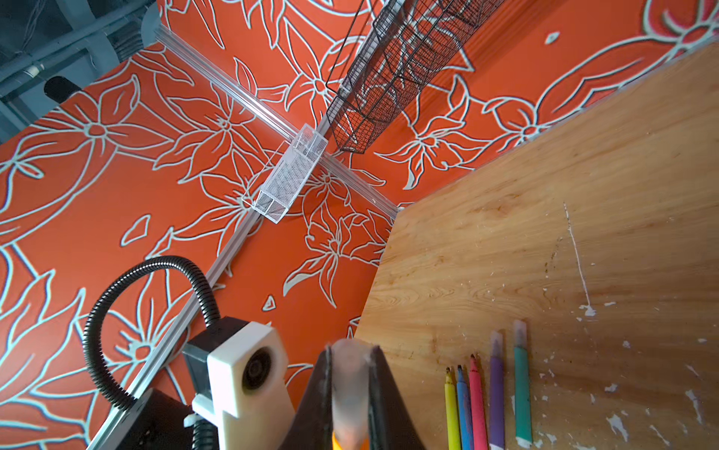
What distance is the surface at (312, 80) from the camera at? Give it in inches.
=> That's 27.2 inches.
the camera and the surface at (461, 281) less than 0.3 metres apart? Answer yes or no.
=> no
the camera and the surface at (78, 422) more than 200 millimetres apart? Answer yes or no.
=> yes
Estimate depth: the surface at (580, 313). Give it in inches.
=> Maybe 12.1 inches.
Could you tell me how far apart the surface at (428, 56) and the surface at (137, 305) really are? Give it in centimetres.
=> Close to 82.7 centimetres.
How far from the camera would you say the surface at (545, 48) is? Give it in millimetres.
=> About 450 millimetres.
